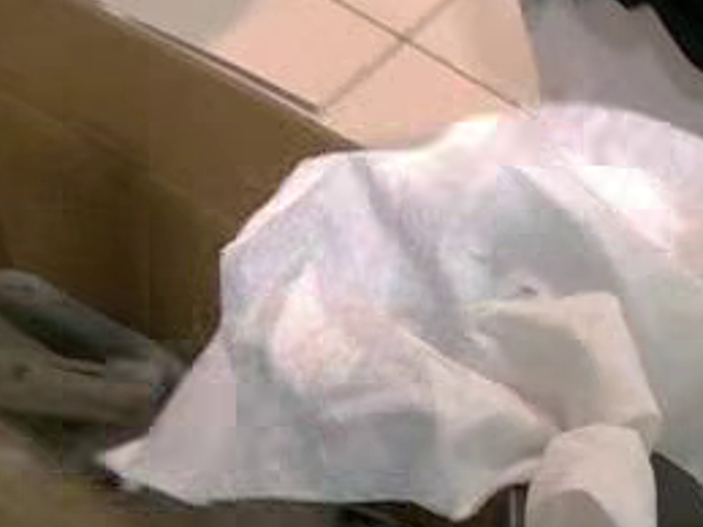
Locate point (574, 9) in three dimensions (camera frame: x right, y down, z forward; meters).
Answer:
(0.143, -0.162, 0.703)

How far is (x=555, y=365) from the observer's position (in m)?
0.11

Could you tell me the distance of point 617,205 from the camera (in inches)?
4.53

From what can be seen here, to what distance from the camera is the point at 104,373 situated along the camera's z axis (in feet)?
2.42

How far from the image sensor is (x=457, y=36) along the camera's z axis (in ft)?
3.90

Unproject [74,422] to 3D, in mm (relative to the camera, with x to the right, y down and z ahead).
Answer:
(-171, 100, 711)

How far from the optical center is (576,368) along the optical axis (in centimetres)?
11.1

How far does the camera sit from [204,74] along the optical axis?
52.5 cm

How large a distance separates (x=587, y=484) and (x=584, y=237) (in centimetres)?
4.2

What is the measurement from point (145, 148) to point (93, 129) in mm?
36

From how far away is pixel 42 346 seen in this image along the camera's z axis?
2.505 ft

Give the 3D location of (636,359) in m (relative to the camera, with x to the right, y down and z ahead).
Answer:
(0.029, 0.010, 0.110)

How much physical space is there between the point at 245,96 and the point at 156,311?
0.800ft

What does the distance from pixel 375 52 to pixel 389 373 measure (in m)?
1.07

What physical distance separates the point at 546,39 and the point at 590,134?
2.156 feet

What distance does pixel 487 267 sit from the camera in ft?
0.39

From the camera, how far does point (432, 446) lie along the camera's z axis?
115mm
